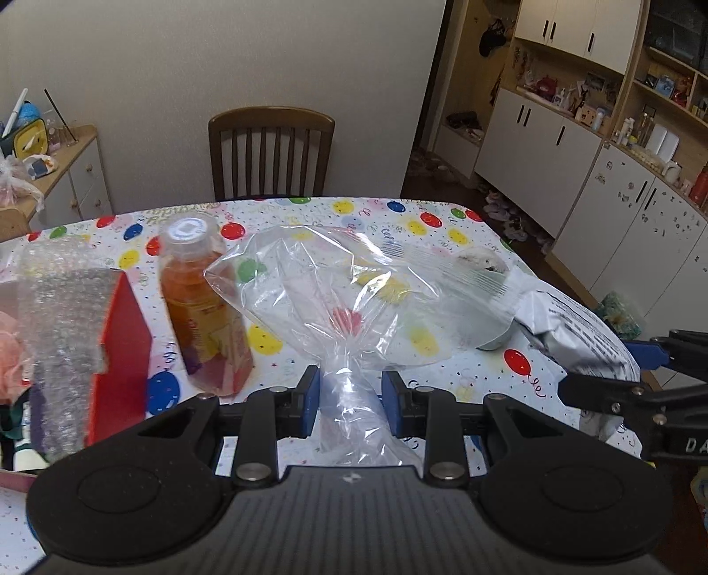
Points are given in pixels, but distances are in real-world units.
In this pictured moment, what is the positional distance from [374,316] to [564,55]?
2.613m

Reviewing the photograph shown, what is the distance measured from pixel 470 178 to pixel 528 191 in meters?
0.644

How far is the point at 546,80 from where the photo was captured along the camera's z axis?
1.858 m

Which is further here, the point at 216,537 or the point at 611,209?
the point at 611,209

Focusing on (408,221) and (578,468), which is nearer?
(578,468)

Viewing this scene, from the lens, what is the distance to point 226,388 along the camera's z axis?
30.4 centimetres

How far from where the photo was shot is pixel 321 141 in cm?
110.4

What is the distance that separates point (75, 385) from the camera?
0.181m

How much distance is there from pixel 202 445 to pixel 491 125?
2811mm

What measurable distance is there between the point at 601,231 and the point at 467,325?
208.1 cm

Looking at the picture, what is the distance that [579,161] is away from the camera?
5.241 ft

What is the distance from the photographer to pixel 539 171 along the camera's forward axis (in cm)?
193.0

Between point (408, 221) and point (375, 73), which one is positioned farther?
point (375, 73)

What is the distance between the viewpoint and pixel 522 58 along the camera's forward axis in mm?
1850

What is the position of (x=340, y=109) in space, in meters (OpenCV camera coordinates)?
(-0.043, -0.711, 1.126)

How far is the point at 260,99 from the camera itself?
0.998 metres

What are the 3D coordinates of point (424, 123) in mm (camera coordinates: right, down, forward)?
(715, -1683, 2882)

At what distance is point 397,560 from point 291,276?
14.4 centimetres

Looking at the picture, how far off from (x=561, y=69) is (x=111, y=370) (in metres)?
2.957

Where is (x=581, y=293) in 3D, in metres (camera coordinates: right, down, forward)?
(1.502, -0.009, 1.794)

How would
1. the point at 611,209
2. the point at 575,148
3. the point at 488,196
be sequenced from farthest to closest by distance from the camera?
the point at 488,196, the point at 575,148, the point at 611,209

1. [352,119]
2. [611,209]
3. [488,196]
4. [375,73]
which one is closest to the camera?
[375,73]

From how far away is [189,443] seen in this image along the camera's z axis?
64 mm
